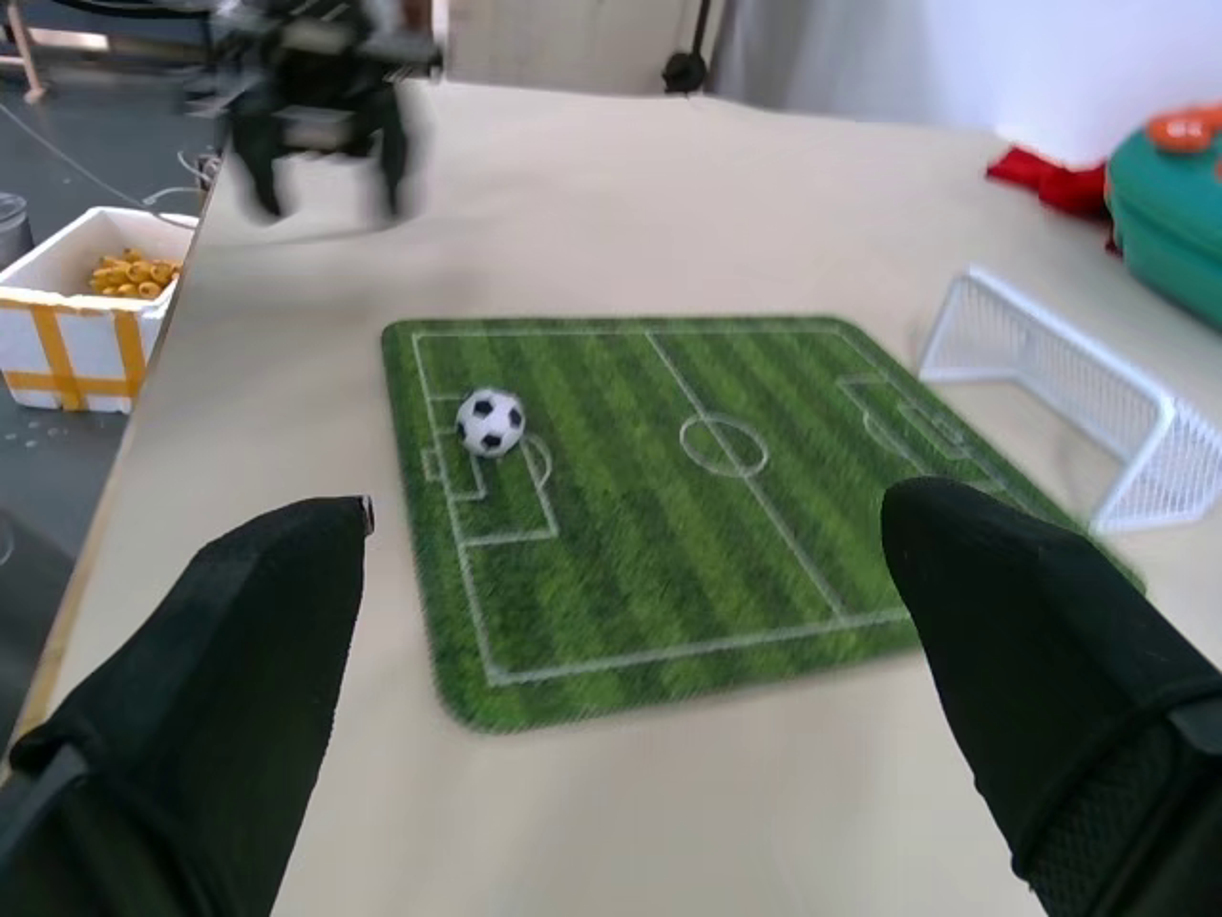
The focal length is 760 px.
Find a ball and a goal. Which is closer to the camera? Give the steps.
Ball: at (493, 419), depth ≈ 25.1 cm
Goal: at (1070, 411), depth ≈ 34.5 cm
Compare the depths: 25.1 < 34.5
Closer: ball
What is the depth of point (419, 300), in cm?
34.6
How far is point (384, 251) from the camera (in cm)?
38.5
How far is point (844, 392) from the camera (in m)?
0.33
